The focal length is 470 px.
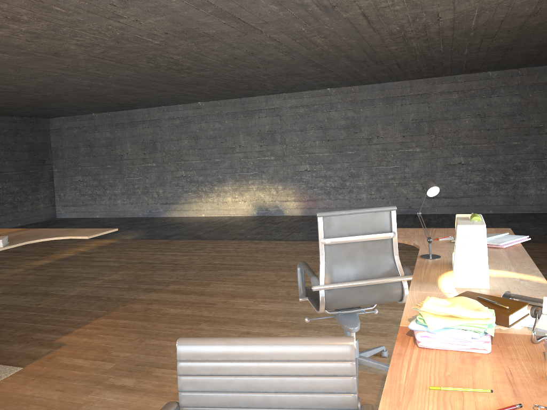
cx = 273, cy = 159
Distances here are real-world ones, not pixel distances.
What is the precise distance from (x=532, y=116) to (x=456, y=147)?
137 cm

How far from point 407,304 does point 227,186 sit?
8862 mm

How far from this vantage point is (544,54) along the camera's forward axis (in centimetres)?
703

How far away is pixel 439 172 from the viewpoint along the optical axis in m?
8.96

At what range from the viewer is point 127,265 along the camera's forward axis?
602 centimetres

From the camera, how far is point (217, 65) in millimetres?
6292

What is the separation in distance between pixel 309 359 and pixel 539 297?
3.54ft

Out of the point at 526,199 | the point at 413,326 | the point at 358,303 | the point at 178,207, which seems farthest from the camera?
the point at 178,207

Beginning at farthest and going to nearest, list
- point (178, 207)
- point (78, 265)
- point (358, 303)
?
point (178, 207) → point (78, 265) → point (358, 303)

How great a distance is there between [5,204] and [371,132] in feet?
27.7

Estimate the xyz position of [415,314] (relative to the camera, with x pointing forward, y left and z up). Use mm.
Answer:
(1692, -511, -558)

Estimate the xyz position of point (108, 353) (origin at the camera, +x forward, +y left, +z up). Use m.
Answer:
(3.32, 1.16, -1.37)

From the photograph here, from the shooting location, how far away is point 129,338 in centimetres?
357

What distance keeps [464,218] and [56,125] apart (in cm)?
1199

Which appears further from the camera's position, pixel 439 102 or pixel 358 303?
pixel 439 102

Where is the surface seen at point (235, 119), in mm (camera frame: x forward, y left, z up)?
(10398, 842, 881)

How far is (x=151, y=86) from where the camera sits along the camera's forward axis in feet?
25.6

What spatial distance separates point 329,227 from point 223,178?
26.8 ft

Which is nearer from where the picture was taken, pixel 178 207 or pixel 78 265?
pixel 78 265

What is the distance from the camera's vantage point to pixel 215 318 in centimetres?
387

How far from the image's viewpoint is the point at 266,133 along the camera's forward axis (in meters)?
10.2

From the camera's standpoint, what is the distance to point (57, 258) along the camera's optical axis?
22.1ft
